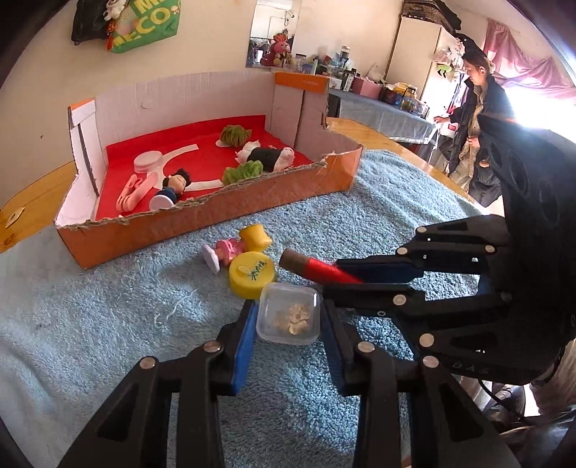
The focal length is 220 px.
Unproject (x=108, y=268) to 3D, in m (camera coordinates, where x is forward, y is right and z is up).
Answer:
(0.124, -0.134, -0.014)

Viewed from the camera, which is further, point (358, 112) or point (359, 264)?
point (358, 112)

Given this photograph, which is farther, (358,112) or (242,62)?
(242,62)

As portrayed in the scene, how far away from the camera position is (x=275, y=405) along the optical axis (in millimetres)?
92

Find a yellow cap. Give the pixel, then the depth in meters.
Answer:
(252, 274), 0.131 meters

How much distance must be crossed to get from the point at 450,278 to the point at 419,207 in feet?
0.345

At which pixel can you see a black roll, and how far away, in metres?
(266, 157), 0.217 metres

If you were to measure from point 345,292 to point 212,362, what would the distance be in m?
0.082

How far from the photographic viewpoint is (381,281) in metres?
0.132

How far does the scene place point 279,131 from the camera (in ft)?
1.006

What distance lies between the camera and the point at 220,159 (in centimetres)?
24.5

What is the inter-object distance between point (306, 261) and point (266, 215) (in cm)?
6.9

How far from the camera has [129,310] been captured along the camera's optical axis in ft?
0.358

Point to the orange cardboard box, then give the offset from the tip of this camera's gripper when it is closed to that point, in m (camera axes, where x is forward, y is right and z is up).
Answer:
(202, 223), offset (0.028, -0.066, 0.055)

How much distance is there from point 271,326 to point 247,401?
1.69 inches

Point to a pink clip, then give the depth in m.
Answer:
(131, 194), 0.156 m

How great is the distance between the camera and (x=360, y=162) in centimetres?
29.9

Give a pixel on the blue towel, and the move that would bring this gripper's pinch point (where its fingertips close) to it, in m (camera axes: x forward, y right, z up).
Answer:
(108, 324), offset (-0.032, -0.113, -0.012)

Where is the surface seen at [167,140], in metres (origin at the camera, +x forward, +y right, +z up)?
(0.253, -0.174, 0.156)

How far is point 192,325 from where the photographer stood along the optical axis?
0.113 metres

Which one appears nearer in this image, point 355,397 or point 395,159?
point 355,397

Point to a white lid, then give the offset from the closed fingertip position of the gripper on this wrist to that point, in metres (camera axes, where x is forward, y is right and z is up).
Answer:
(148, 160), offset (0.077, -0.166, 0.140)

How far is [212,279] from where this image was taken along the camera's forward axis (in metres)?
0.137
